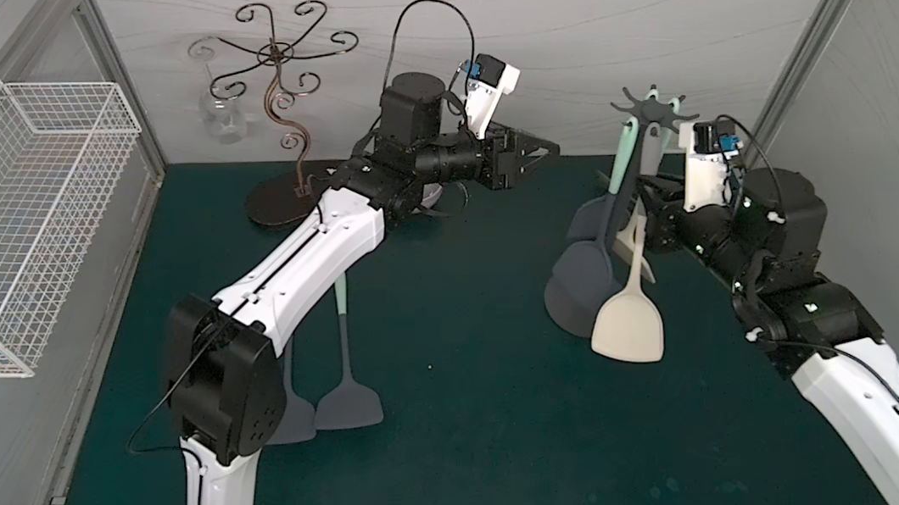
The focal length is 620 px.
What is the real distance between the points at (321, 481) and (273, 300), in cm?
44.3
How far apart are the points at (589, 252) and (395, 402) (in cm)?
35.7
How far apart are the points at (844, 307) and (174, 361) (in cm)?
56.3
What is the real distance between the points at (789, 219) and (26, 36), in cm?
93.0
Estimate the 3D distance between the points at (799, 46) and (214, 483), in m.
1.103
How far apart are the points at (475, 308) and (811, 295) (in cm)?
55.6
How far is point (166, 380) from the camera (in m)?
0.530
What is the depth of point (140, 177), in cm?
122.4
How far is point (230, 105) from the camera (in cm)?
101.0
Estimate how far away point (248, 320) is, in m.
0.507
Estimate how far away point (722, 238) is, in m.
0.606
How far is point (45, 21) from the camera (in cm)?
86.0
